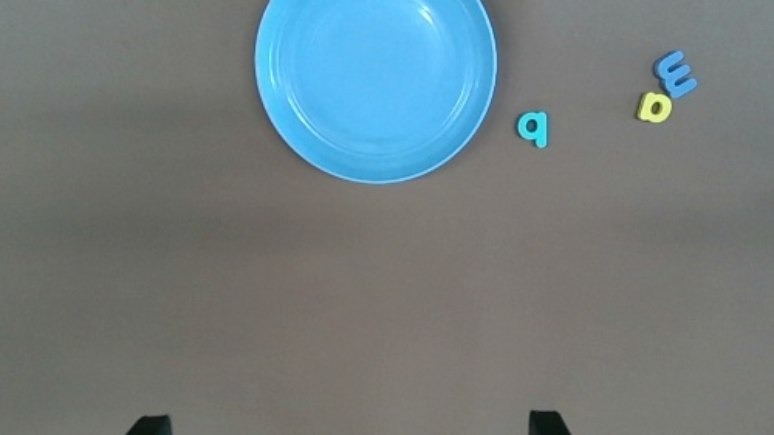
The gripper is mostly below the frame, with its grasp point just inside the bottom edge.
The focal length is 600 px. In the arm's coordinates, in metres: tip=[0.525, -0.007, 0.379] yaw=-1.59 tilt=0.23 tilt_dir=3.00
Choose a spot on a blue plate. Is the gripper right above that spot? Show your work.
Blue plate: at (378, 50)
Where the gripper would land: (391, 131)
Offset right in the picture ~ -0.009 m
Offset up in the picture ~ 0.070 m
Picture right, in the arm's axes = (cos(yaw), sin(yaw)) = (cos(-1.59), sin(-1.59)) = (-0.019, -1.000)
Picture up, in the arm's axes = (-sin(yaw), cos(yaw)) = (1.000, -0.019)
Move = offset right * picture right + offset up * picture up = -0.009 * (-0.019, -1.000) + 0.070 * (1.000, -0.019) = (0.070, 0.008) m
Target = tip + move = (0.525, -0.007) + (0.070, 0.008) = (0.595, 0.001) m
Length of the move = sqrt(0.070**2 + 0.008**2) = 0.070 m
Lined up (within 0.02 m)? 0.070 >= 0.02, so no
